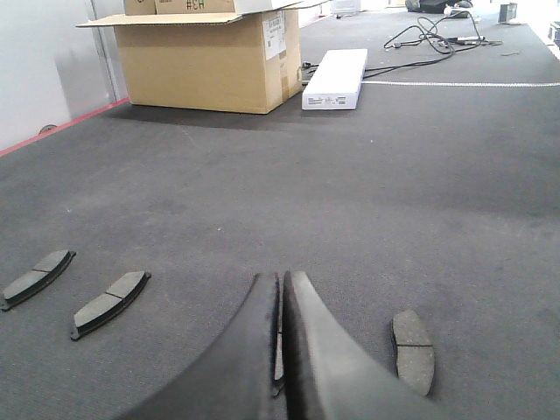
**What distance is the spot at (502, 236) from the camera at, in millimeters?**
577 mm

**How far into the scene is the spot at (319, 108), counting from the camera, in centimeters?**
112.6 cm

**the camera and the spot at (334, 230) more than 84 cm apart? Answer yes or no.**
no

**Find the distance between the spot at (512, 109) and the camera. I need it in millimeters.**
1020 mm

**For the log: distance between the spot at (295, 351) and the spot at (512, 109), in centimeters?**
110.0 cm

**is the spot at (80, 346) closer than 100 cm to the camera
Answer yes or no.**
yes

